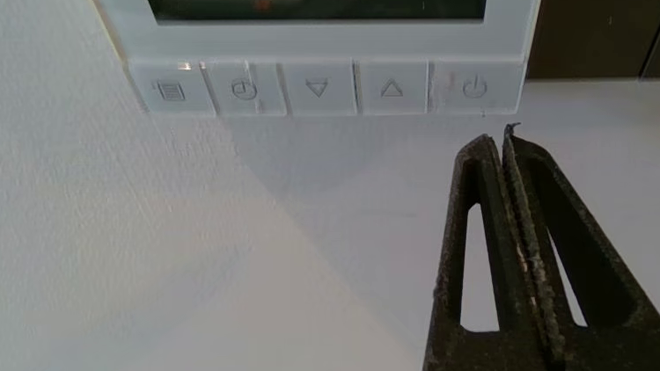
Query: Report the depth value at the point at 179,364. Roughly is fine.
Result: 28 cm from the camera.
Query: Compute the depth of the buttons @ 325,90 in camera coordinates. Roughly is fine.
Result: Looks like 13 cm.
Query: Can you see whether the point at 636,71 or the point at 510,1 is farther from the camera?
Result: The point at 636,71 is the farther one.
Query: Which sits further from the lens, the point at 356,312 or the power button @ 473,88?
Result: The point at 356,312 is the more distant one.
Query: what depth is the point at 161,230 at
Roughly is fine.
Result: Roughly 21 cm from the viewpoint.
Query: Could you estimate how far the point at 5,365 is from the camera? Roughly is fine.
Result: Maybe 28 cm.
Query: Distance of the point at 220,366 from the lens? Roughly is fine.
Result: The depth is 28 cm.
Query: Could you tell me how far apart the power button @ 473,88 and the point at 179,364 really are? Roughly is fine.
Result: 21 cm
